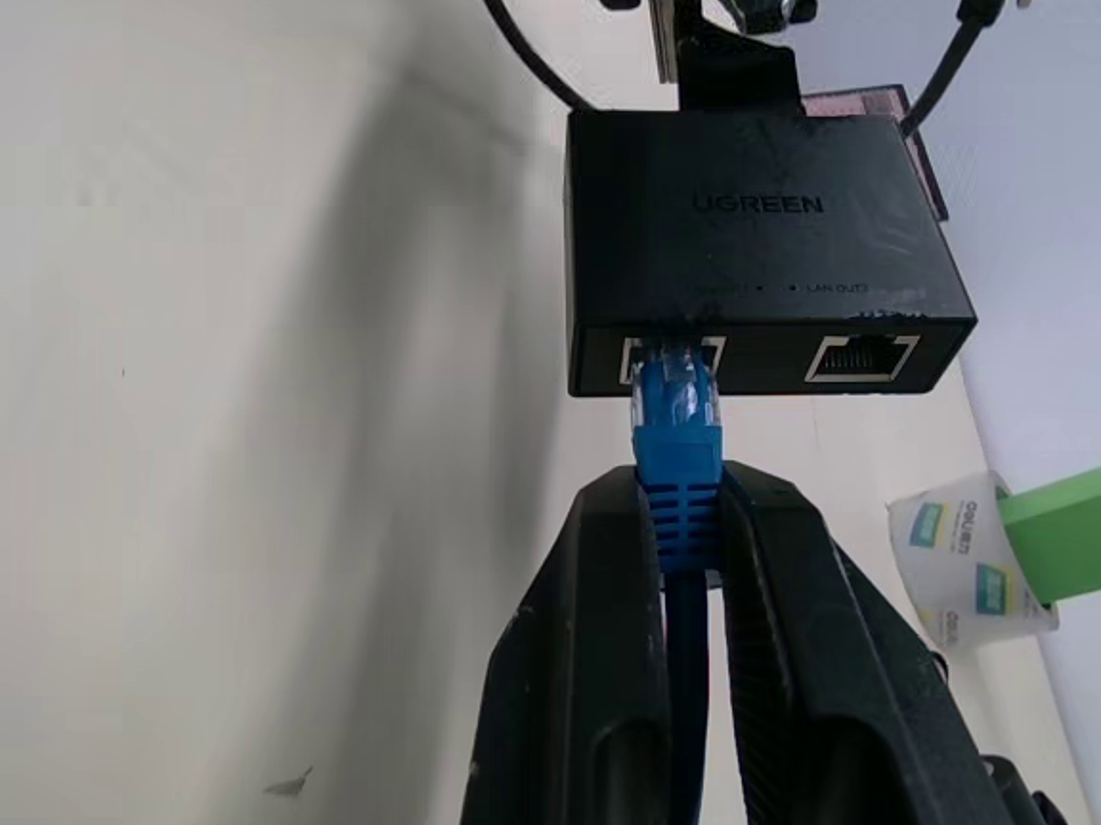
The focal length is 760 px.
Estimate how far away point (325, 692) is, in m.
0.125
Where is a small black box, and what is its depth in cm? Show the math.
Pixel: (775, 239)
Edges: (569, 254), (947, 250)
Apparent size = sqrt((947 - 569)**2 + (254 - 250)**2) = 378 px
True size ~ 6.0 cm
Distance from the camera = focal length * true size / apparent size = 760 * 6.0 / 378 = 12.1 cm
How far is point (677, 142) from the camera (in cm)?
13.1
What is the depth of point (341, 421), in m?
0.150
